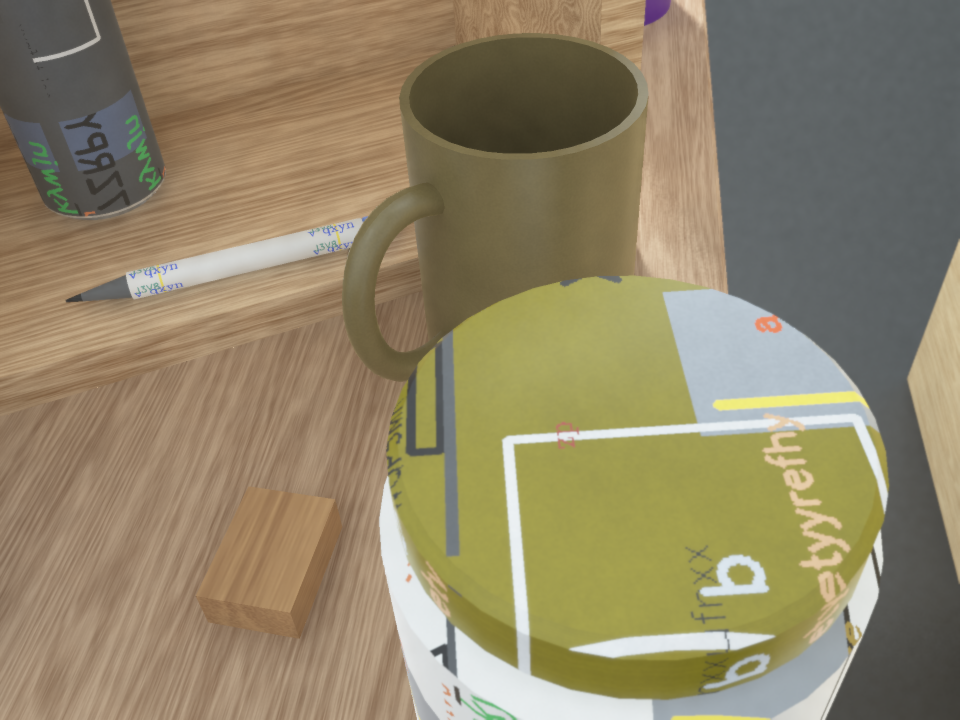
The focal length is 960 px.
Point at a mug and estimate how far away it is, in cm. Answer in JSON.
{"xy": [503, 198], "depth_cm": 27.3}
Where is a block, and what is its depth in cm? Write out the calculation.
Location: (271, 562)
Edge pixels: (243, 628), (295, 493)
Span in pixels = √((295 - 243)² + (628 - 493)²) = 145 px
Actual span ≈ 4.3 cm
Depth = focal length × actual span / span in pixels = 960 × 4.3 / 145 = 28.5 cm
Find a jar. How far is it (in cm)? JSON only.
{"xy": [630, 511], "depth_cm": 13.7}
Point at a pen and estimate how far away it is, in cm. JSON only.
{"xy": [226, 263], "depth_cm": 36.8}
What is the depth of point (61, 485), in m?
0.328
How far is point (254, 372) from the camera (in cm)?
36.2
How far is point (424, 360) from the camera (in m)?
0.162
